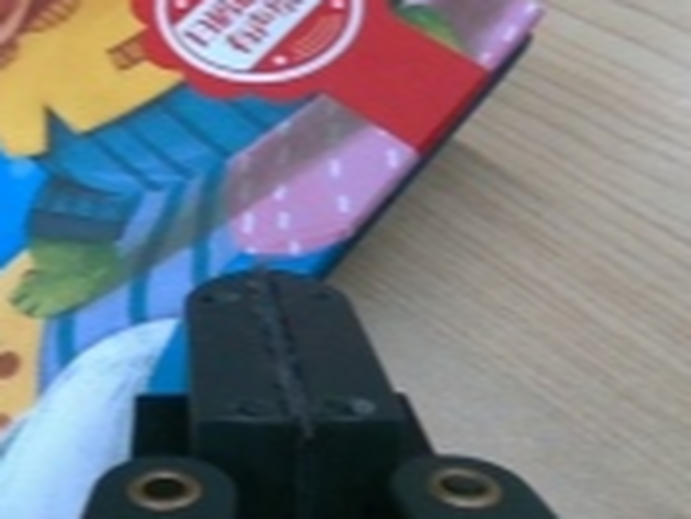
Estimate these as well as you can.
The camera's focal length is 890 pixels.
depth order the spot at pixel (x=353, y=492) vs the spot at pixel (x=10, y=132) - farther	spot at pixel (x=10, y=132)
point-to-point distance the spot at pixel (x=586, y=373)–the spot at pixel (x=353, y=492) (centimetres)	8
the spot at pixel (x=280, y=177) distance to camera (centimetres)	12
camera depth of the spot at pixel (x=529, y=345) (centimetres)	14
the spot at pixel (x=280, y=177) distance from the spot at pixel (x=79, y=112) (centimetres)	3
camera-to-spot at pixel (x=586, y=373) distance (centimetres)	14
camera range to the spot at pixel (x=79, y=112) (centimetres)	13
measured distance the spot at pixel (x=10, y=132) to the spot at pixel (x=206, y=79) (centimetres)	3
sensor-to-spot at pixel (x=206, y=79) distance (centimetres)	13
